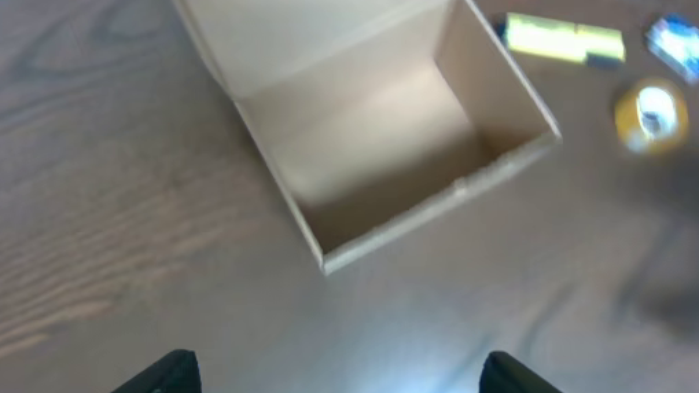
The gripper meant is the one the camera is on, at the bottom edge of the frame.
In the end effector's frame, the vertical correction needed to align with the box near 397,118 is 3.1 centimeters down.
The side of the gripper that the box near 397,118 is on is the right.
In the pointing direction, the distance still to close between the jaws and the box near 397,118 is 34.7 centimeters.
